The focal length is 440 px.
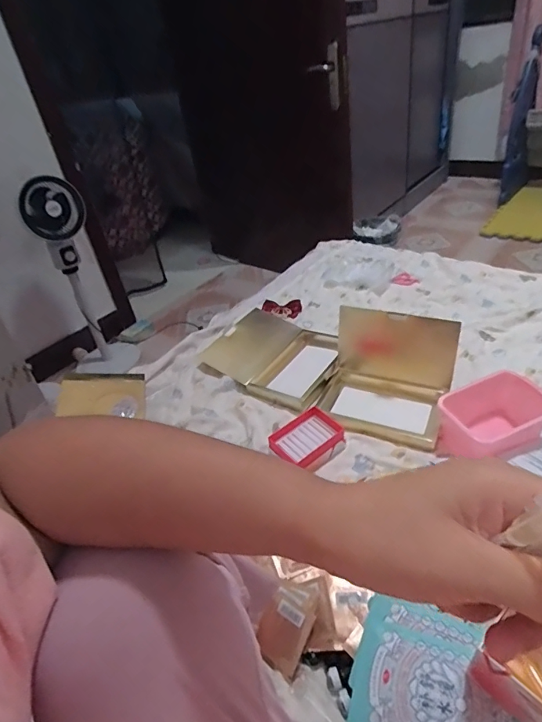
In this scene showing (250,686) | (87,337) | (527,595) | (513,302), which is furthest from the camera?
(87,337)

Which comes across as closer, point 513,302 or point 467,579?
point 467,579

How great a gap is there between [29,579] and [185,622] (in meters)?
0.09

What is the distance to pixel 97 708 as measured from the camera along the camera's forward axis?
20.8 cm

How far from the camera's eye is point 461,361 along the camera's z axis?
0.91 meters

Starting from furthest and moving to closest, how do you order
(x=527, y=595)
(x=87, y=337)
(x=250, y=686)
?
(x=87, y=337)
(x=250, y=686)
(x=527, y=595)

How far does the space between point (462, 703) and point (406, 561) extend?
0.43 meters

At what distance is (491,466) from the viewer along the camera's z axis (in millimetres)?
162

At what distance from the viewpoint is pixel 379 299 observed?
3.730 feet

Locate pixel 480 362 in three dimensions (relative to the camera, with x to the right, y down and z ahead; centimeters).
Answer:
(42.8, 0.3, 90.2)

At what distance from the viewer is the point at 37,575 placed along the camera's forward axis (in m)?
0.21

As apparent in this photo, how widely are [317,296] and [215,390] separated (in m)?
0.42

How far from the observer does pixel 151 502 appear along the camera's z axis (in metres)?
0.22

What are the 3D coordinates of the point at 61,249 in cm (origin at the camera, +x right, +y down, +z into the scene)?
(-66.3, -35.3, 139.7)

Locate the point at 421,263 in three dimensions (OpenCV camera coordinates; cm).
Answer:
(42.3, -27.5, 124.6)

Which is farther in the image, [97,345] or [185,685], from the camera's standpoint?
[97,345]

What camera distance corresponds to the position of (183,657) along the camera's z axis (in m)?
0.23

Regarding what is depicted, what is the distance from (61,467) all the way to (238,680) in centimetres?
16.2

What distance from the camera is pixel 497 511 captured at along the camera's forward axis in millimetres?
159

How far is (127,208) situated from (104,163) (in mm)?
231

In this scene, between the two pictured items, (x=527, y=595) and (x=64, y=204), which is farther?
(x=64, y=204)

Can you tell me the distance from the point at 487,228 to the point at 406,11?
1.19 meters

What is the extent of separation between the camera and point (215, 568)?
0.907ft
